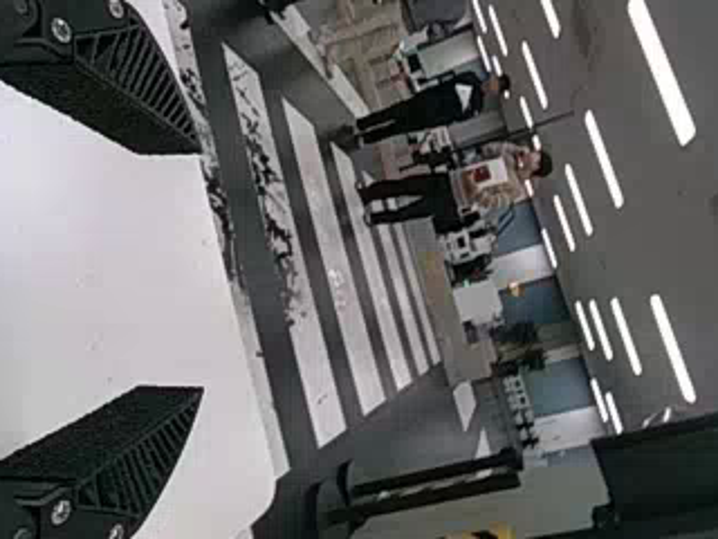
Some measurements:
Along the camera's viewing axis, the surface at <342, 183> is 4.29 m out.
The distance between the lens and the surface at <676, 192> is 4.18 m.
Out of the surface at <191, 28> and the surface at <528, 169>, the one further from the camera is the surface at <528, 169>.
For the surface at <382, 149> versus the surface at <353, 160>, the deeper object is the surface at <382, 149>.
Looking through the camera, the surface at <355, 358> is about 3.28 m away.
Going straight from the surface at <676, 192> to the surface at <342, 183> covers 2.94 m.
